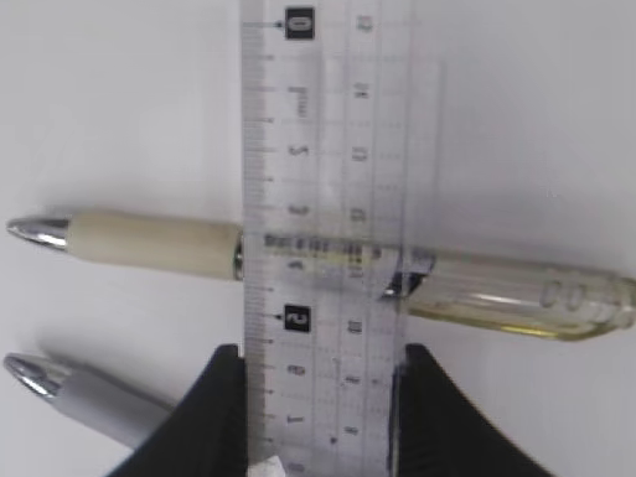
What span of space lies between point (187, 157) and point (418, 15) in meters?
0.058

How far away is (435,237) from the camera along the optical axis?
13.5cm

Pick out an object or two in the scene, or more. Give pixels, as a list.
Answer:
- short clear plastic ruler [322, 210]

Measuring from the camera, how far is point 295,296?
4.17 inches

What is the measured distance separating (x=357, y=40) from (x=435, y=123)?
37 millimetres

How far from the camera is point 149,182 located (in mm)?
140

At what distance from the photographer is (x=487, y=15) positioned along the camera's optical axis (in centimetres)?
12.3

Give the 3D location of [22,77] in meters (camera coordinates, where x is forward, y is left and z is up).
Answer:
(0.138, 0.066, 0.036)

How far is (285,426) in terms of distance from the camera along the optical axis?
0.365ft

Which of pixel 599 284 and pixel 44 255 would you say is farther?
pixel 44 255

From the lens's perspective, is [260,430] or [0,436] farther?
[0,436]

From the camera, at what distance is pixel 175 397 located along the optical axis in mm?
153

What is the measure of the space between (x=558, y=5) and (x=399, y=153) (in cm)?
5.0

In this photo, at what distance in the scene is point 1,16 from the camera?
135 mm

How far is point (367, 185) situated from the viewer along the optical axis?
10.3cm

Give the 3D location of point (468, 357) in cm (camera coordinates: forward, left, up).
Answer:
(14.1, -3.5, -2.8)

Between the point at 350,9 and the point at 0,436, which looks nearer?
the point at 350,9

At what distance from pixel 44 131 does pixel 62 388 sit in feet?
0.200
